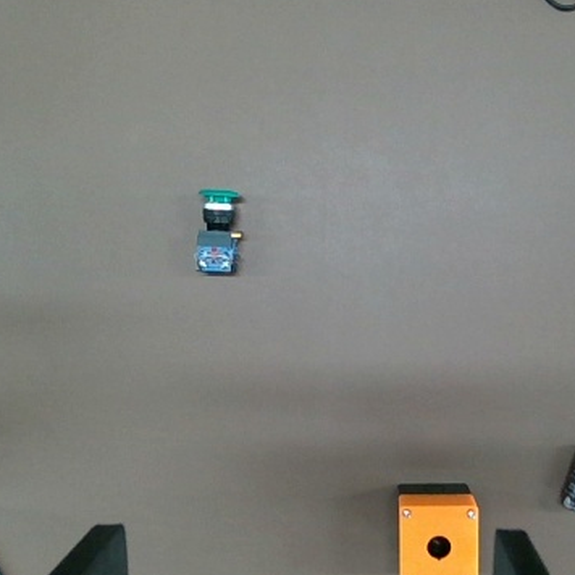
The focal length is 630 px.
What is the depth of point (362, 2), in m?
0.597
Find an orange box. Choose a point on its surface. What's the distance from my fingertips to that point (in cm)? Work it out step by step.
Where the fingertips would meet: at (316, 545), depth ≈ 16.4 cm
Orange box: at (438, 516), depth ≈ 57.1 cm
Ahead = object depth − fingertip depth = 57.1 − 16.4 = 40.7 cm
Right of the fingertips ≈ 8.4 cm
Down from the fingertips ≈ 12.2 cm
Distance = √(ahead² + right² + down²) = √(40.7² + 8.4² + 12.2²) = 43.3 cm
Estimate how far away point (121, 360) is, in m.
0.633
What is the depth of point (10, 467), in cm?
64.6
